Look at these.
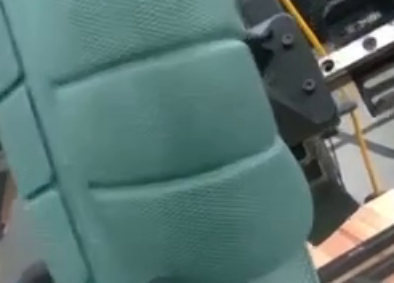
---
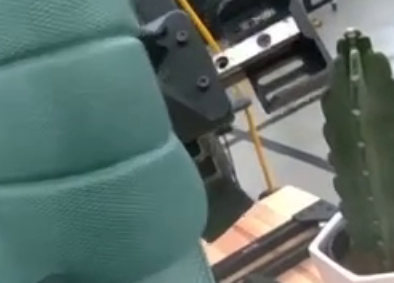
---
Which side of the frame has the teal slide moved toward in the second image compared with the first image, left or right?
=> left
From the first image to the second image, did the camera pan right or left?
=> right
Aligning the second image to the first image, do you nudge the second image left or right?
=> right
